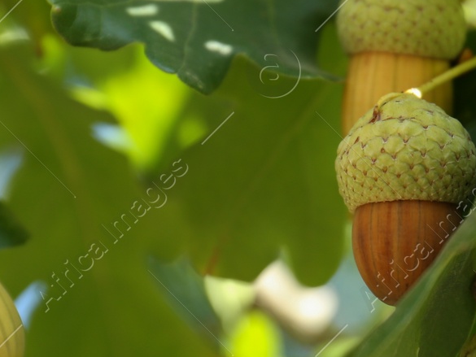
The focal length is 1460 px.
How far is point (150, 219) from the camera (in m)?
0.309
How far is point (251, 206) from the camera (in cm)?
29.0
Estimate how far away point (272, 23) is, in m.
0.240
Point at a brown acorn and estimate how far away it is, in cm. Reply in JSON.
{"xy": [403, 189], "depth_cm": 19.1}
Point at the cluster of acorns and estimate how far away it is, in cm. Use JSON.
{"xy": [440, 175], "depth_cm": 19.2}
